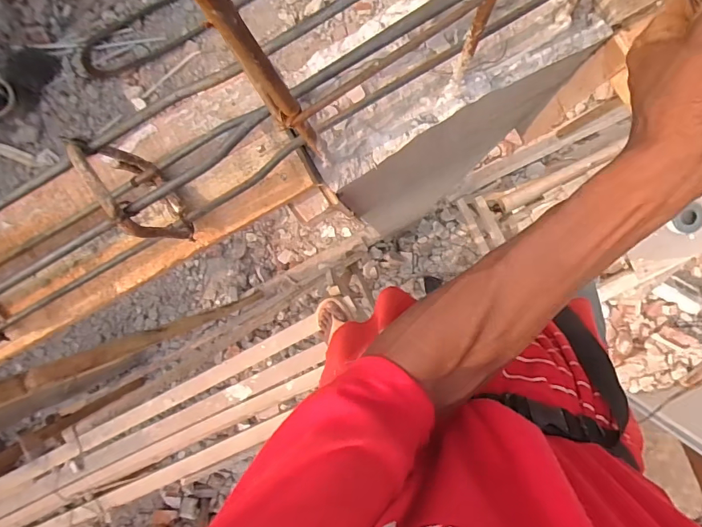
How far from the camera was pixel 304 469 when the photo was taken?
9.31 inches

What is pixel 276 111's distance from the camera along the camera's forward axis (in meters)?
0.226

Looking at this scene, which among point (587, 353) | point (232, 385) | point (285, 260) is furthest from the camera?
point (285, 260)

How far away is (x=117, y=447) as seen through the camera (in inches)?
56.74

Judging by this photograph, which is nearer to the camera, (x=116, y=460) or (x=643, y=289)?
(x=643, y=289)

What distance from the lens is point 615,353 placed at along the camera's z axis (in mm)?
2401

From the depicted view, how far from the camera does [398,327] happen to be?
311 millimetres

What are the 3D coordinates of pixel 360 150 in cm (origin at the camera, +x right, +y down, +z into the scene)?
(0.8, -10.0, 39.1)

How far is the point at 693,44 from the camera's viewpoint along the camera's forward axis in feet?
0.772

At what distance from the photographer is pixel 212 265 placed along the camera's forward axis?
2.785 metres

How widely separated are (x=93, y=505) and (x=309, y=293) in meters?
1.494

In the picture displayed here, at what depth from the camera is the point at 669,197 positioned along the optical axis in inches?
10.11

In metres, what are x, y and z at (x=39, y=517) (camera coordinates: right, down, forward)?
(-1.061, 0.858, 1.513)

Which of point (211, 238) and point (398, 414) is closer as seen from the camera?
point (398, 414)

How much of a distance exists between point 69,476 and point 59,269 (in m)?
1.448

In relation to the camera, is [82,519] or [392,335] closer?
[392,335]

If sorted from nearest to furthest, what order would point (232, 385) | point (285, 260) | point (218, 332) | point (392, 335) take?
point (392, 335), point (232, 385), point (218, 332), point (285, 260)

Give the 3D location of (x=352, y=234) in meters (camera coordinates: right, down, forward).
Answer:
(0.008, -0.181, 2.778)

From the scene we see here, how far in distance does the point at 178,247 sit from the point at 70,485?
152.8cm

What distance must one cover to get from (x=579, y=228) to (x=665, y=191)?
0.048m

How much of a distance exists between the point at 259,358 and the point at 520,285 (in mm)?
1203

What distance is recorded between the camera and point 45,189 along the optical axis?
1.290 ft
